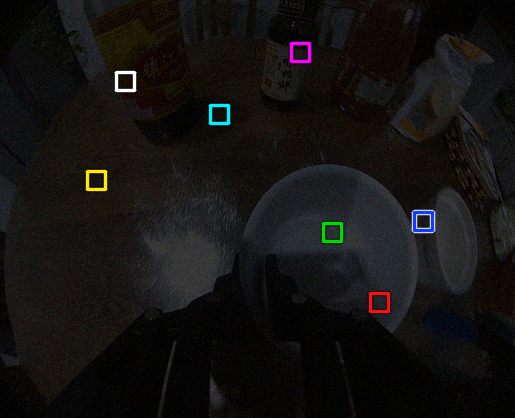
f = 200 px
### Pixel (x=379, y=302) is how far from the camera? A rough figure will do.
The depth is 0.11 m.

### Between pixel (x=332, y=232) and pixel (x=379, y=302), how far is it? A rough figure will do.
Straight line: 0.06 m.

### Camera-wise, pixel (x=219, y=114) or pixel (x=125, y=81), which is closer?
The closer one is pixel (x=125, y=81).

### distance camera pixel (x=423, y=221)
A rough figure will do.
Close to 0.16 m.

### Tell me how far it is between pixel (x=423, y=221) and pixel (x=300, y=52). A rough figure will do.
About 0.21 m.

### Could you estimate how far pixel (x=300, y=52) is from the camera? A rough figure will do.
Maybe 0.12 m.

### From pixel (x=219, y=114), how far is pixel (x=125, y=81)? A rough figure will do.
0.11 m

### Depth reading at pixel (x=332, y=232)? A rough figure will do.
It's roughly 0.14 m from the lens.

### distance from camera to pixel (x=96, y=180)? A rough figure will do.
Maybe 0.15 m.

